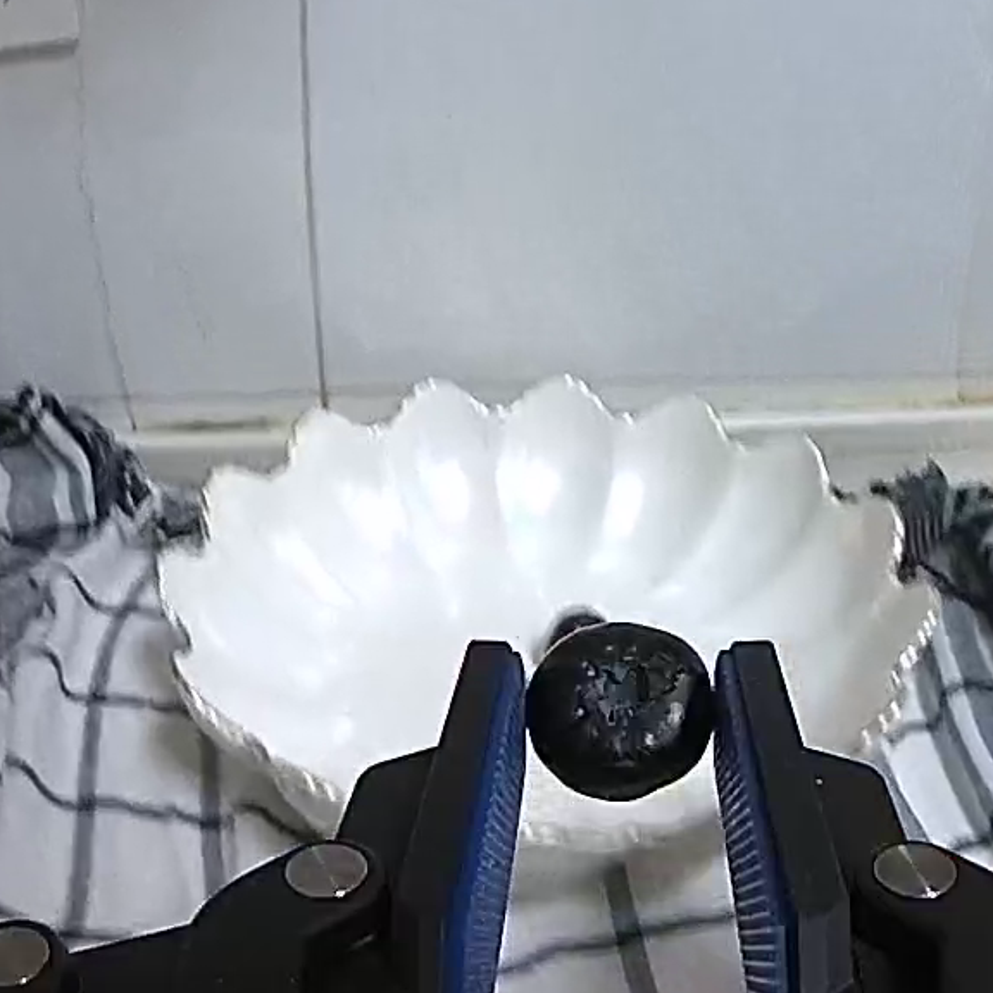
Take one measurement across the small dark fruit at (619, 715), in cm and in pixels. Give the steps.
Actual span ~ 2.1 cm
Endpoints: (619, 623), (619, 799)
Span in pixels = 799 - 623 = 176 px
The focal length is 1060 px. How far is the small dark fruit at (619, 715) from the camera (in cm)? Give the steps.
Distance from the camera = focal length * actual span / span in pixels = 1060 * 2.1 / 176 = 12.6 cm
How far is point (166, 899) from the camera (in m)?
0.300
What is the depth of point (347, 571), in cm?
43.8
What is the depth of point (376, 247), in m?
0.487
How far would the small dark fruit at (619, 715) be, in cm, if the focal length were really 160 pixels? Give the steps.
Distance from the camera = focal length * actual span / span in pixels = 160 * 2.1 / 176 = 1.9 cm
